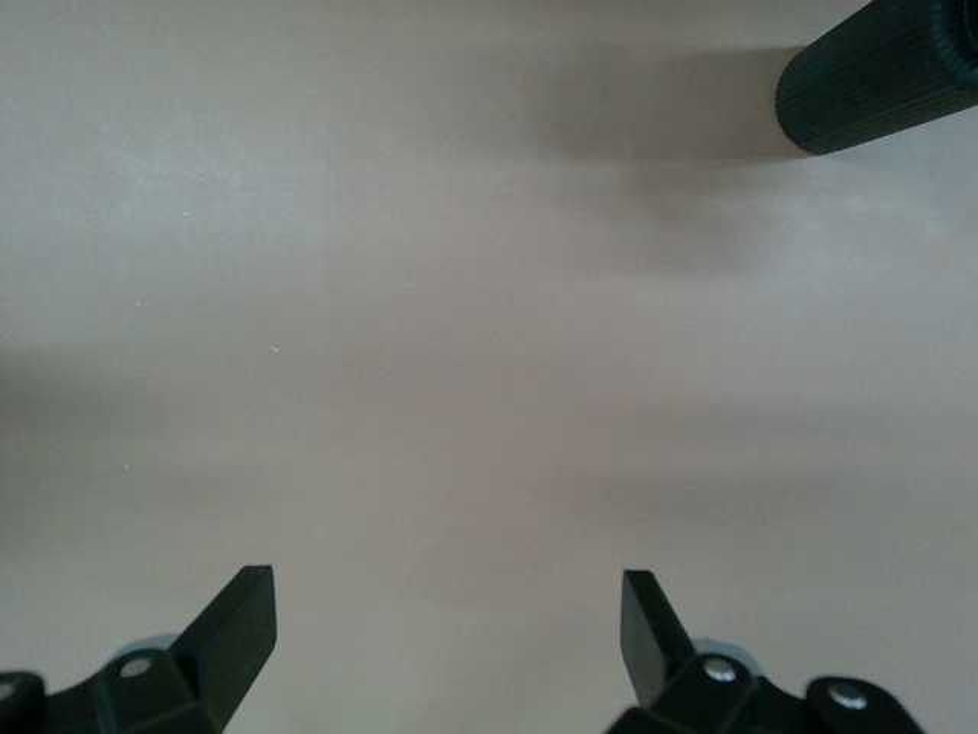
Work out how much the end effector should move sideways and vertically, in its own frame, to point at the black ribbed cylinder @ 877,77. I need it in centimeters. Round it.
It's 27 cm right and 23 cm up.
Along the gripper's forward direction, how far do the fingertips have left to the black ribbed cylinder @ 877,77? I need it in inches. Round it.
About 10 in, forward only.
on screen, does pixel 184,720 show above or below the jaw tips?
In the frame, pixel 184,720 is below the jaw tips.
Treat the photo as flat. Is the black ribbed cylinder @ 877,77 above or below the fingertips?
In the photo, the black ribbed cylinder @ 877,77 is above the fingertips.
